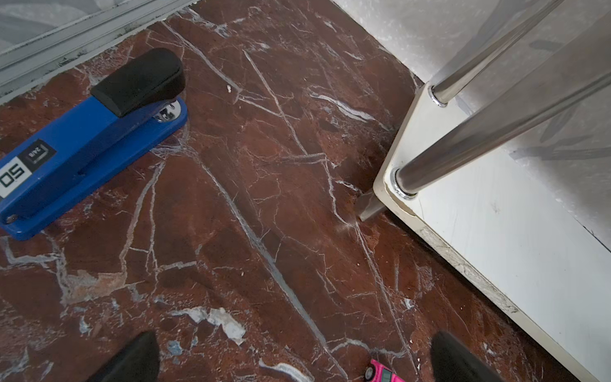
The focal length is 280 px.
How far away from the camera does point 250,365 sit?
20.6 centimetres

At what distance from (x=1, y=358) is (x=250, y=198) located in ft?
0.59

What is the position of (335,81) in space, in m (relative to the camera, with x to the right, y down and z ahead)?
(0.040, -0.140, 0.384)

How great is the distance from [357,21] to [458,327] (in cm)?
45.8

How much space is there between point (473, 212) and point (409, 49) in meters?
0.33

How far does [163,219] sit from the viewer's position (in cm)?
21.7

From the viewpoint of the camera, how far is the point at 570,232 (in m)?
0.37

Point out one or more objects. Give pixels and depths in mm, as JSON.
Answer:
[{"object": "blue stapler", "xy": [73, 147], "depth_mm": 168}]

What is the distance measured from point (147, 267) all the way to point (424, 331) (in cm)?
26.1

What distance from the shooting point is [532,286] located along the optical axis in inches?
11.27

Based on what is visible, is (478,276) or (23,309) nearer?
(23,309)

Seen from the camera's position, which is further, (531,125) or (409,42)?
(409,42)

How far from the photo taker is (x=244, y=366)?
20.4 cm

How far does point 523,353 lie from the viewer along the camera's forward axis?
0.34 meters

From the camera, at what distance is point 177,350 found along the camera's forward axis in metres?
0.19

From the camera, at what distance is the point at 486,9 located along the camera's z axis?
430 millimetres

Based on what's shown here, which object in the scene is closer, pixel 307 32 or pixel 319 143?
pixel 319 143

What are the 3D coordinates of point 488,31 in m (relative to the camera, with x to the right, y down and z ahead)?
(0.286, -0.234, 0.446)
